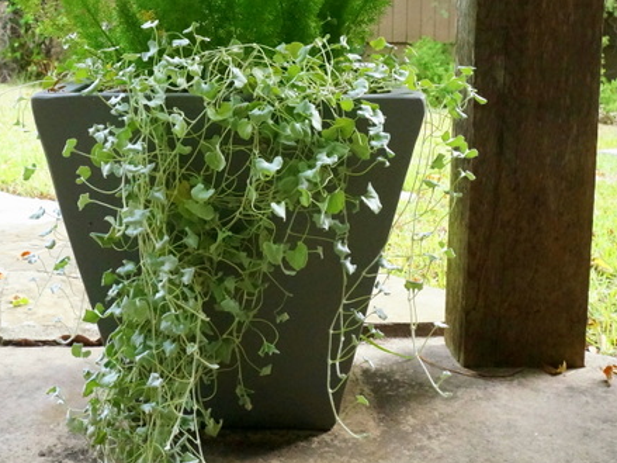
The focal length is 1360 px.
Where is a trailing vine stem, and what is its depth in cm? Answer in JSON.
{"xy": [219, 238], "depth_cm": 177.3}
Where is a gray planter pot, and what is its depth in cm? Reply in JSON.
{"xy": [288, 294], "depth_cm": 183.8}
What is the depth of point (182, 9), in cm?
191.5
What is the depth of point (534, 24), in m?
2.012
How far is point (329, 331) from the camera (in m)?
1.860
